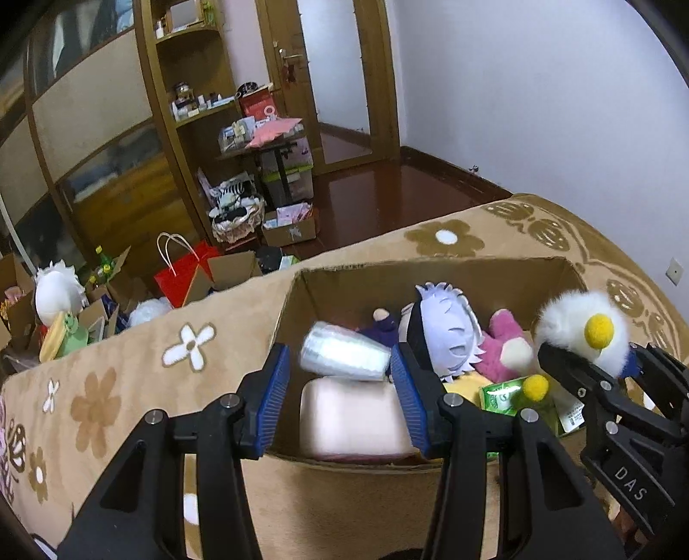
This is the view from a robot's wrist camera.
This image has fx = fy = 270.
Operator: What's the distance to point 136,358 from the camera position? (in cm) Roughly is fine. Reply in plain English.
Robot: 30 cm, roughly.
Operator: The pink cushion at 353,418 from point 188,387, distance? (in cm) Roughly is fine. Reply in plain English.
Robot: 23 cm
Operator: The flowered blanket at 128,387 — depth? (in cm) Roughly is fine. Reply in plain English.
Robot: Somewhere near 26 cm.
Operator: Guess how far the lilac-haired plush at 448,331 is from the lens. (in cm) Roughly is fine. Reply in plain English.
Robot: I'd estimate 19 cm.
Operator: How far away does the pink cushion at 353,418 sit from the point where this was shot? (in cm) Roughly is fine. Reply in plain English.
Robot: It's 14 cm away.
